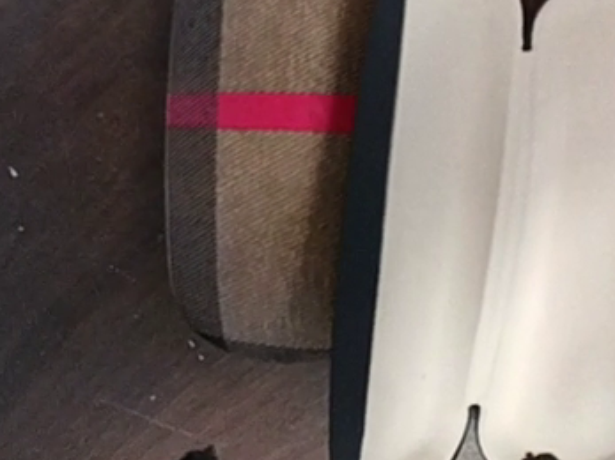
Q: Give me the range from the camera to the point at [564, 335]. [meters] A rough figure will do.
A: 0.18 m from the camera.
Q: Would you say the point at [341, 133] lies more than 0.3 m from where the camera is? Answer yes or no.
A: No.
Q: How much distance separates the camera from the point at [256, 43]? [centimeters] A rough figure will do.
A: 15 cm from the camera.
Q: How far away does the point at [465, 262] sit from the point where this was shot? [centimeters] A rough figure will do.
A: About 16 cm.
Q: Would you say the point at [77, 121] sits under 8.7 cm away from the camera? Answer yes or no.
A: No.
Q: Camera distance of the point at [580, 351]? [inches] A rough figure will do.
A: 7 in or so.
